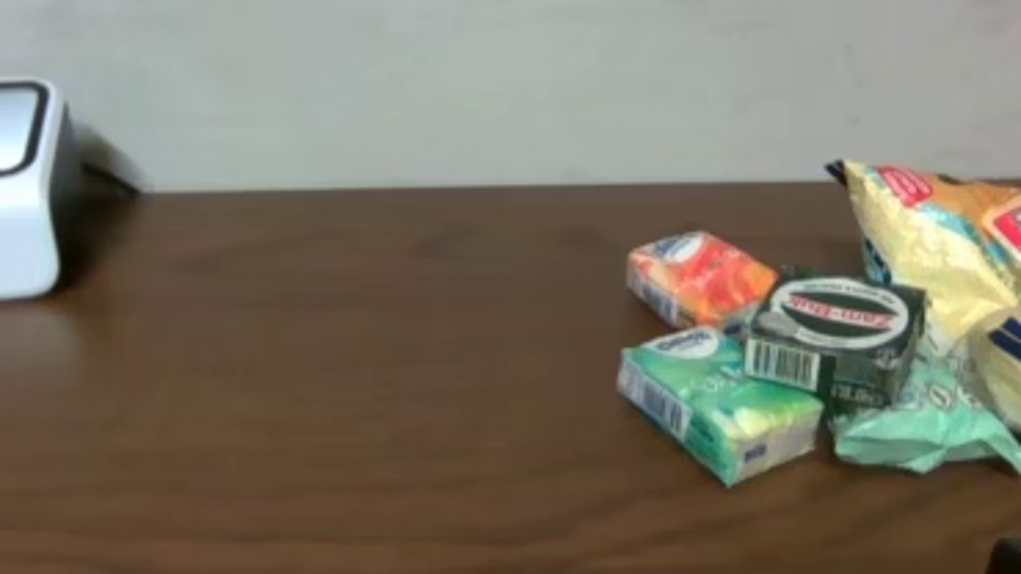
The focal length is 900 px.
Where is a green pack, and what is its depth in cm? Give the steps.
Pixel: (743, 420)
Edges: (653, 343), (791, 457)
Span in pixels = sqrt((791 - 653)^2 + (457 - 343)^2) = 179 px
True span: about 7.6 cm
Distance from the camera = focal length * true span / span in pixels = 900 * 7.6 / 179 = 38.2 cm
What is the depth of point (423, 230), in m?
0.558
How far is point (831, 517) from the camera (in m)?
0.347
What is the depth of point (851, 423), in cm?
36.0
